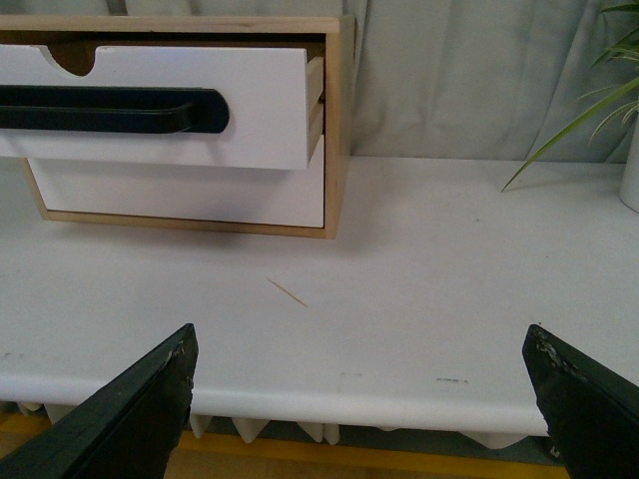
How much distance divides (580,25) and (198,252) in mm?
577

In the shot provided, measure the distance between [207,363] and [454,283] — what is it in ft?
0.75

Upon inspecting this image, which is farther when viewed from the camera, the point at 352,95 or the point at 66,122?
the point at 352,95

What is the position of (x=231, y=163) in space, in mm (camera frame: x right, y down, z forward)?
(-63, -58, 283)

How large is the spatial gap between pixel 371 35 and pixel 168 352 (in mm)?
577

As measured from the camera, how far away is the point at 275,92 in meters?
0.25

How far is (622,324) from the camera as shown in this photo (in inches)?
12.71

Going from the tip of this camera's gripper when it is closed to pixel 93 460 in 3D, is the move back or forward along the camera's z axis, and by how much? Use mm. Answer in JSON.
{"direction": "back", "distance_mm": 39}

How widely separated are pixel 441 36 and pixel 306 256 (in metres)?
0.38

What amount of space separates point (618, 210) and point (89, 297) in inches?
24.12

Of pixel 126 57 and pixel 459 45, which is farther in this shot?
pixel 459 45

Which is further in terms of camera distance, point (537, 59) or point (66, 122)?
point (537, 59)

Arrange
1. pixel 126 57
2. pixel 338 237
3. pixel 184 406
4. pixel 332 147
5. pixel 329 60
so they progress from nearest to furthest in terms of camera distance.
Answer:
pixel 184 406, pixel 126 57, pixel 329 60, pixel 332 147, pixel 338 237

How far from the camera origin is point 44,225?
0.46 metres

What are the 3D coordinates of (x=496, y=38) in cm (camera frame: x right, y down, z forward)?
(24.7, -28.8, 55.0)

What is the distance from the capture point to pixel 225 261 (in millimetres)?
396

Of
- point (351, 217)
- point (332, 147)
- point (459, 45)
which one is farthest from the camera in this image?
point (459, 45)

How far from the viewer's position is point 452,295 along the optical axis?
355 mm

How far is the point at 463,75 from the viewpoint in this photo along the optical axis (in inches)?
22.82

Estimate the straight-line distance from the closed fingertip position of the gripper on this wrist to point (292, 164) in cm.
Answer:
19.6

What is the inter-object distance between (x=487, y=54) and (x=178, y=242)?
1.622ft

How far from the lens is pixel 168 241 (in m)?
0.43

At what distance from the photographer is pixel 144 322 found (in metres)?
0.32

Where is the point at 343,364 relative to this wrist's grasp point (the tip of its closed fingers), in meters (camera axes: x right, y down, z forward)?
(0.009, 0.064, 0.185)

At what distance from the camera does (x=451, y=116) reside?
2.023 feet

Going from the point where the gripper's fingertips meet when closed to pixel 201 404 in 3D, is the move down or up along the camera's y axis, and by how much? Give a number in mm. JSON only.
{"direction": "down", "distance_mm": 83}

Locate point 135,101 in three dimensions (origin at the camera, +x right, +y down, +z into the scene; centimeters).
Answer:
(-11.9, -9.3, 25.5)
